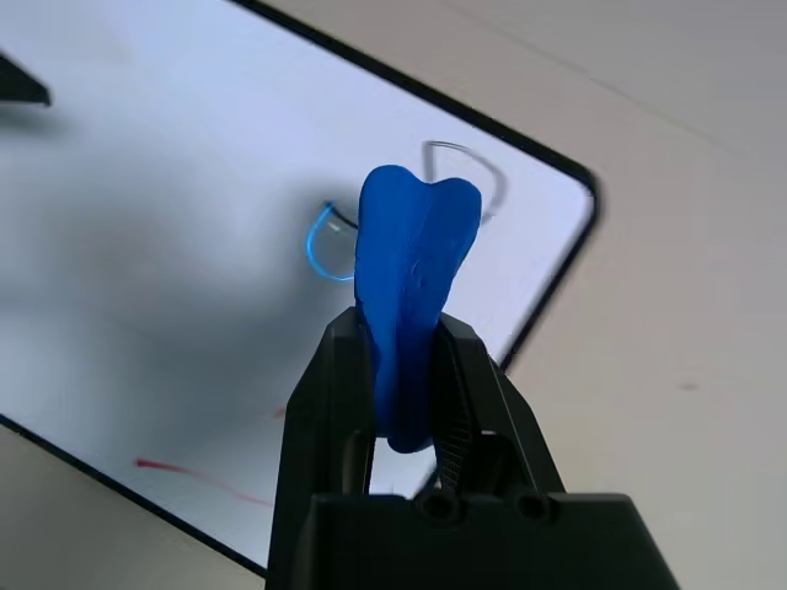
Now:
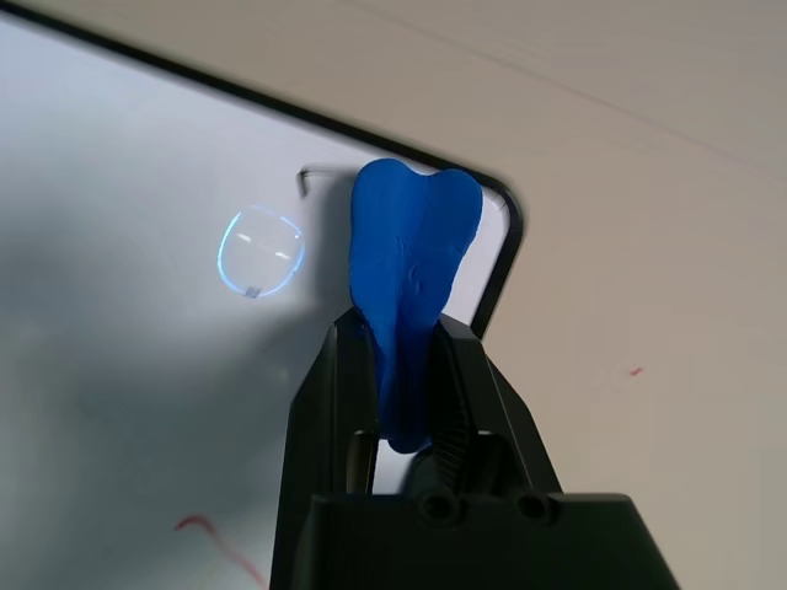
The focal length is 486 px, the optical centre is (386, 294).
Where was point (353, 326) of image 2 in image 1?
on the gripper
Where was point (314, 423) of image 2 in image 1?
on the gripper
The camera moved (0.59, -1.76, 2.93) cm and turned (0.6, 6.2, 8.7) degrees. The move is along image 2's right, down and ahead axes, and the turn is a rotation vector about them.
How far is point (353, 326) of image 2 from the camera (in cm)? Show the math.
Same point in image 1: it moves with the camera, so can't triangulate
Depth by eye ≈ 11.2 cm
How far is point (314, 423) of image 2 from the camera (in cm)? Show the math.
Same point in image 1: it moves with the camera, so can't triangulate
Depth by eye ≈ 8.8 cm
